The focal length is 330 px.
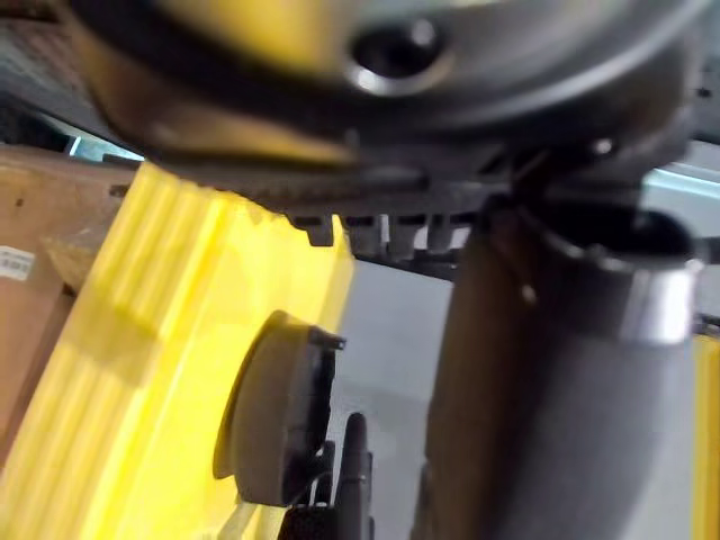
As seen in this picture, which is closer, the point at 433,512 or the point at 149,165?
the point at 433,512

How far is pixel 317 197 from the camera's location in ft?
0.21

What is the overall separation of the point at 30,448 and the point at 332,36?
0.22 meters

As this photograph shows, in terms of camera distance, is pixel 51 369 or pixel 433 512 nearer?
pixel 433 512

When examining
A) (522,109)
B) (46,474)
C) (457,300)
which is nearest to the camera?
(522,109)

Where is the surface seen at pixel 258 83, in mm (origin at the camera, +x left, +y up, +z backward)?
(15, 25, -41)

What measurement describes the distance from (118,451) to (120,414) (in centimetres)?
1.7

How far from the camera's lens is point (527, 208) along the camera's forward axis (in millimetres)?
48

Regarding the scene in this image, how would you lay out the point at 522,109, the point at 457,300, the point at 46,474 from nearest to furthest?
the point at 522,109
the point at 457,300
the point at 46,474

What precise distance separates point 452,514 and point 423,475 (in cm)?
1.5

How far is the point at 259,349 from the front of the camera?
257 mm

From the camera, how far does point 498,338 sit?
5.2 cm

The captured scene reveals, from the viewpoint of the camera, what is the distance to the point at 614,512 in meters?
0.05

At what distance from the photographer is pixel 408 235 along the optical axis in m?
0.10

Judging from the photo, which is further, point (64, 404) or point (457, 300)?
point (64, 404)

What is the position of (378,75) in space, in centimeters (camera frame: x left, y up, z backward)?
(0.0, 2.6, -4.1)

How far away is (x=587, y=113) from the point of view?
0.04m

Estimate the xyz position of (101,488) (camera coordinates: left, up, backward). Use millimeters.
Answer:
(125, -91, -151)

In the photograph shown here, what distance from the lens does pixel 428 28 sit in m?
0.04

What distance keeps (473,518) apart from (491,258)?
48 mm

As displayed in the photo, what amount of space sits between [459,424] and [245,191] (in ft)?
0.19

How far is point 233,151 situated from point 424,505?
87 millimetres

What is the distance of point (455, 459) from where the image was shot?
0.06 m
